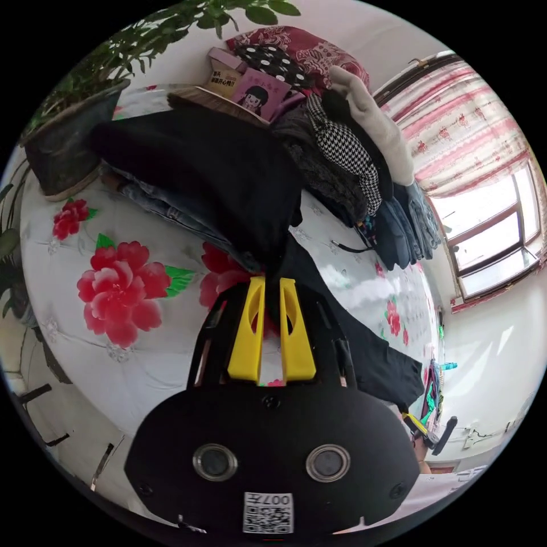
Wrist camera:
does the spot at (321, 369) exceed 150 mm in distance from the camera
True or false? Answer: False
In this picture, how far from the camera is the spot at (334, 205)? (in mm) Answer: The camera is 435 mm from the spot at (334, 205).
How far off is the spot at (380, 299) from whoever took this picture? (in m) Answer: Depth: 0.47 m.
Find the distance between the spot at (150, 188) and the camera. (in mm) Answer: About 145 mm from the camera.
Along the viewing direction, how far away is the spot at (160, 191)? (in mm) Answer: Around 147 mm.
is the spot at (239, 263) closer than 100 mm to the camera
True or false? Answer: False
